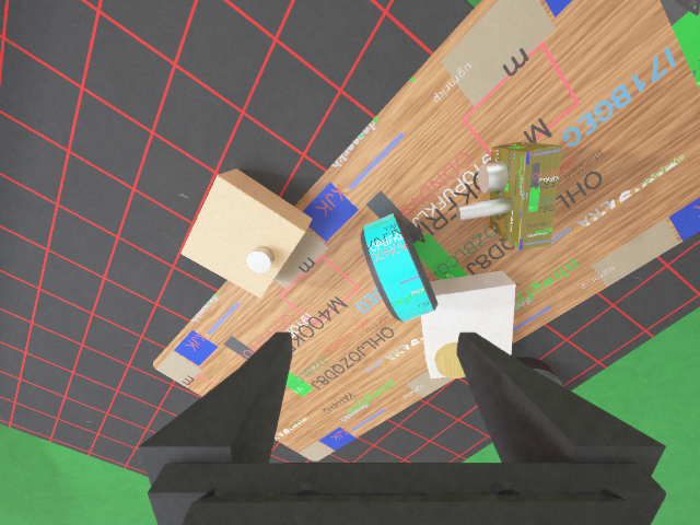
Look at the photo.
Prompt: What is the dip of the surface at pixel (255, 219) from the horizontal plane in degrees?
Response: Approximately 0 deg

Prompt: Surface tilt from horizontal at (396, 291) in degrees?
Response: Approximately 7 deg

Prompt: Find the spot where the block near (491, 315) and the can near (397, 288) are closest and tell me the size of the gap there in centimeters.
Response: Approximately 0.7 cm

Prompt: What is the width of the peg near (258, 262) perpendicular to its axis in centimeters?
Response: Approximately 1.9 cm

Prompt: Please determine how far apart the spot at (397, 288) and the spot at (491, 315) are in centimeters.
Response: Approximately 13.2 cm

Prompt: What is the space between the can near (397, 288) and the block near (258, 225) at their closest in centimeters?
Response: Approximately 4.4 cm

